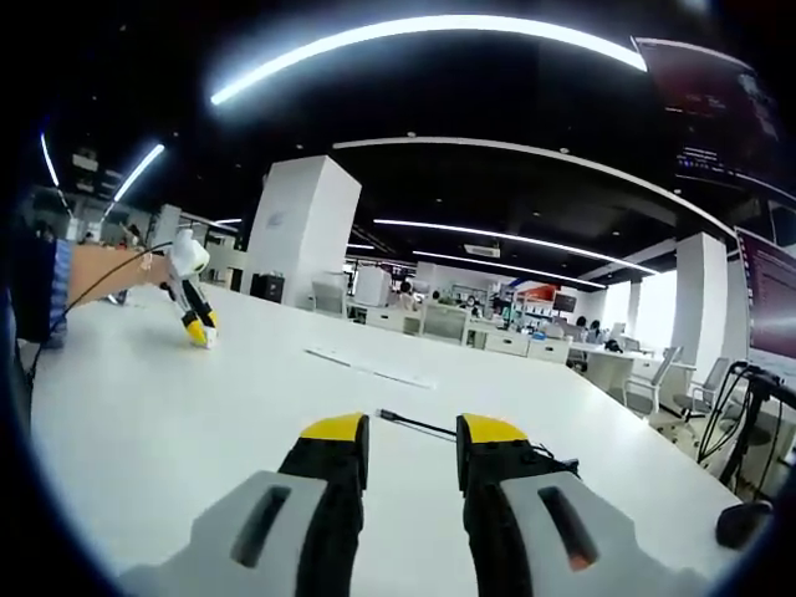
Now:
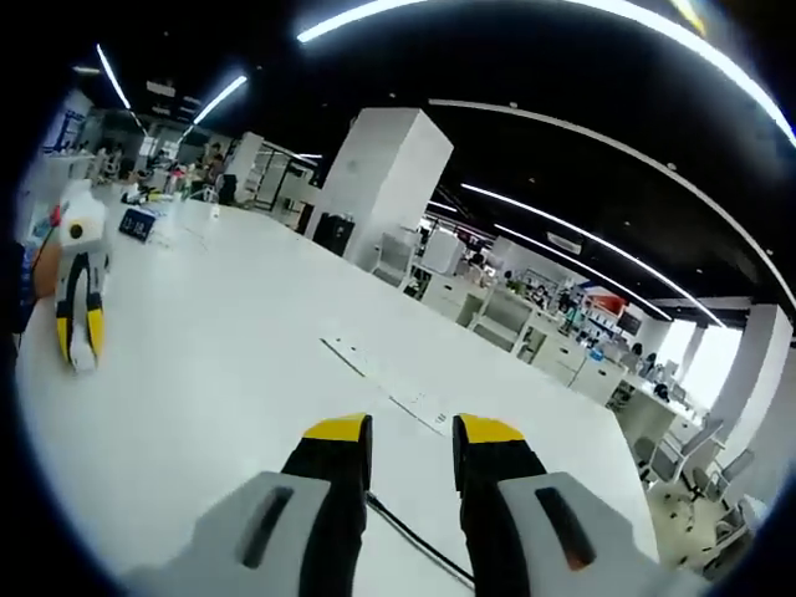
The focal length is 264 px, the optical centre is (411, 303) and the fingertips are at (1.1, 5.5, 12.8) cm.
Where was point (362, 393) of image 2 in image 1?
[351, 382]
